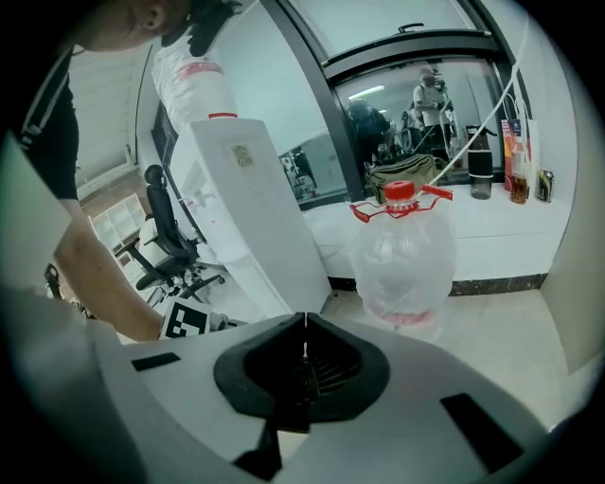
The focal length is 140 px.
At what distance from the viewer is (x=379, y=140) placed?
643mm

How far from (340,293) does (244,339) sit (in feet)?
2.480

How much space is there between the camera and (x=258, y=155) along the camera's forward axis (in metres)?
0.409

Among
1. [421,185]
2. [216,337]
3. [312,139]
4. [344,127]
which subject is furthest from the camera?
[312,139]

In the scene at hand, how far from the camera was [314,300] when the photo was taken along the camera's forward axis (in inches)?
25.26

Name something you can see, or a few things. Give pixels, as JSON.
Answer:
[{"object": "office chair", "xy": [166, 246]}, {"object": "white water dispenser", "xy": [250, 209]}, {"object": "clear water jug", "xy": [402, 257]}]

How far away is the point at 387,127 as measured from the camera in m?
0.576

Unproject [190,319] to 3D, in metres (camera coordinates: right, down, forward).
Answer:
(-0.155, 0.107, 0.154)

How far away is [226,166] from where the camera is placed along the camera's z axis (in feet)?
1.070

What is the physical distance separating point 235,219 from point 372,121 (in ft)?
2.754

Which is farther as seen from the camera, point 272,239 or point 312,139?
point 312,139

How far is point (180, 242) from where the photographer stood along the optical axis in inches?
38.98

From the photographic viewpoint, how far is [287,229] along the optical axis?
0.509 meters

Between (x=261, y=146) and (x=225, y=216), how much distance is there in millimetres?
270

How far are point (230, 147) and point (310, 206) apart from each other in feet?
2.151

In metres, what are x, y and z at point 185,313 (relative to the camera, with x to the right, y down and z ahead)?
(-0.162, 0.098, 0.153)

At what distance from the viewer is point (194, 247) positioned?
1129 millimetres

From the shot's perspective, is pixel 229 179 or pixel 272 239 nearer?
pixel 229 179
